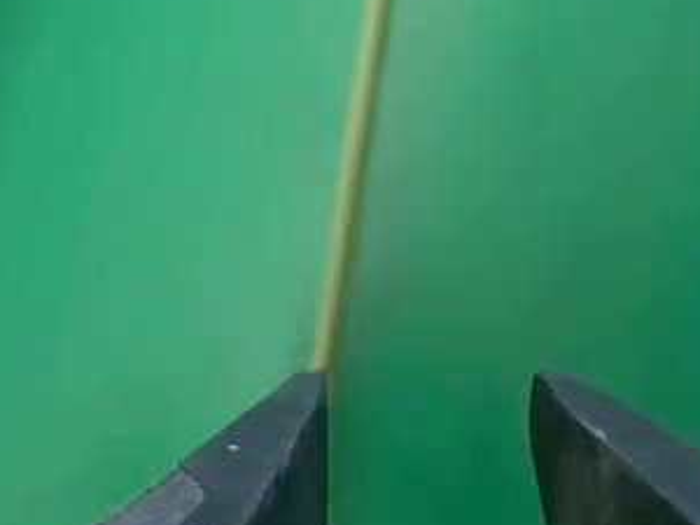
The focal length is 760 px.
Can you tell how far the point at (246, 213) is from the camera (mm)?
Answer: 143 mm
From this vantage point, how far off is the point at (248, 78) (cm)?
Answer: 14.7 cm
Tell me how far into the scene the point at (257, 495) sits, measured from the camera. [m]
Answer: 0.068 m
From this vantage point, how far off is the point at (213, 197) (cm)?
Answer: 14.3 cm
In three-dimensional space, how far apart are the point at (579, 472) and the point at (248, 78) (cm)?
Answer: 9.7 cm
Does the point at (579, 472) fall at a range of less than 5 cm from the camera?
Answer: nope
